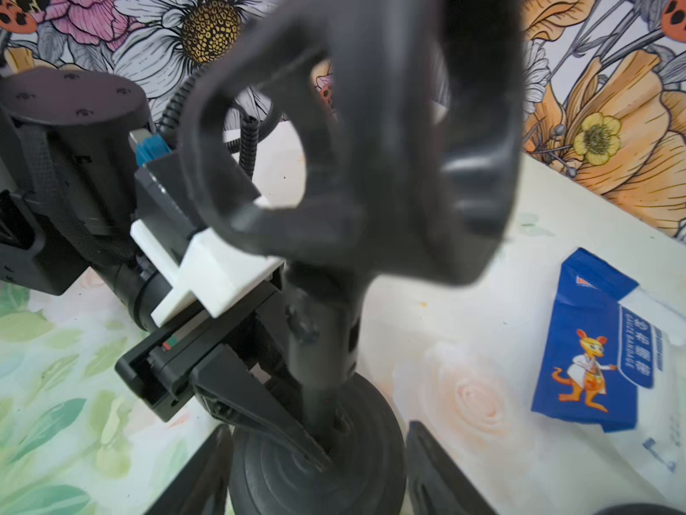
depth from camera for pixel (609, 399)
~191 mm.
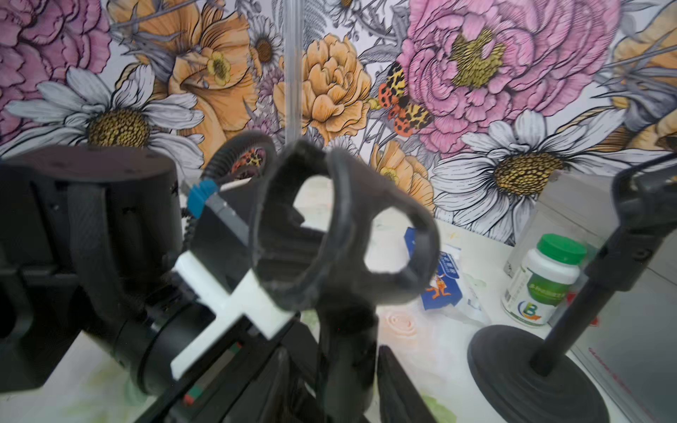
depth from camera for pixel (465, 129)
~497 mm.
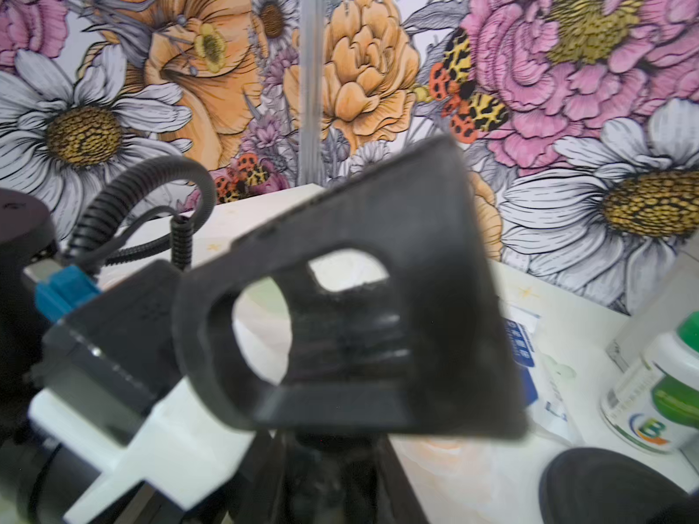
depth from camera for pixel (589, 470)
~212 mm.
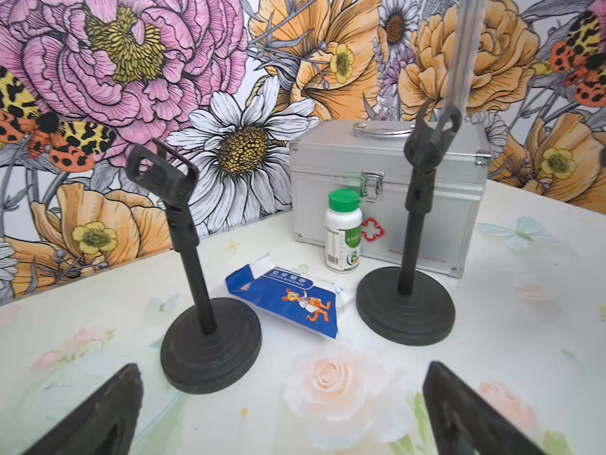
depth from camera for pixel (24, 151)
~371 mm.
